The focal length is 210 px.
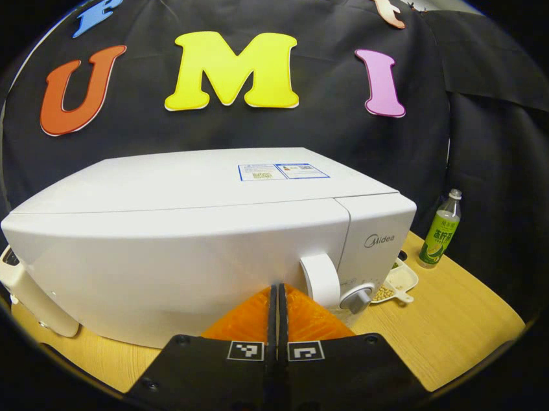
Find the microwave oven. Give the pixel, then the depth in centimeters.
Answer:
[206,222], 11.1 centimeters

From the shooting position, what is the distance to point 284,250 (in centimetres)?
12.4

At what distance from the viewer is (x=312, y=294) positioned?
118mm

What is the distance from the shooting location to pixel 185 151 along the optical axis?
0.483 meters

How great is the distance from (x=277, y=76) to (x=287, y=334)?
60.9 cm

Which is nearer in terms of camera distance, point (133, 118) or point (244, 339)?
point (244, 339)

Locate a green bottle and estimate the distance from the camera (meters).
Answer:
[439,231], 0.329 meters

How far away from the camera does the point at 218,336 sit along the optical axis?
8.0 cm

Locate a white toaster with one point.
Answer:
(28, 289)

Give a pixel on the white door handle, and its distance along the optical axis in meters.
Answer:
(319,281), 0.119 meters

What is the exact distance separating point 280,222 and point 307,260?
37 millimetres

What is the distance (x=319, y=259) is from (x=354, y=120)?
584 mm

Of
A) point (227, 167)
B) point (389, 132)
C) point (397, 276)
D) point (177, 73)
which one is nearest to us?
point (227, 167)

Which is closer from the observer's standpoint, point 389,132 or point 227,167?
point 227,167

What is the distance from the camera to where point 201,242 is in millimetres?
108

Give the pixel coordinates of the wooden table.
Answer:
(452, 325)

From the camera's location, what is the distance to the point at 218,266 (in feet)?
0.388

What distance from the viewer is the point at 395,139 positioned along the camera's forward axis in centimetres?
61.0

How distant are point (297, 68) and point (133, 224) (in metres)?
0.599

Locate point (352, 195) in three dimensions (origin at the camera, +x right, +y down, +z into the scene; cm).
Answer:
(6.0, -0.9, 15.2)

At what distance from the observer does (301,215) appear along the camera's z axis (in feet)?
0.403

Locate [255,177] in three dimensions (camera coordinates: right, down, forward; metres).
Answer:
(-0.018, -0.029, 0.184)

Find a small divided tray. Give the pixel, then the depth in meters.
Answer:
[397, 284], 0.331 meters
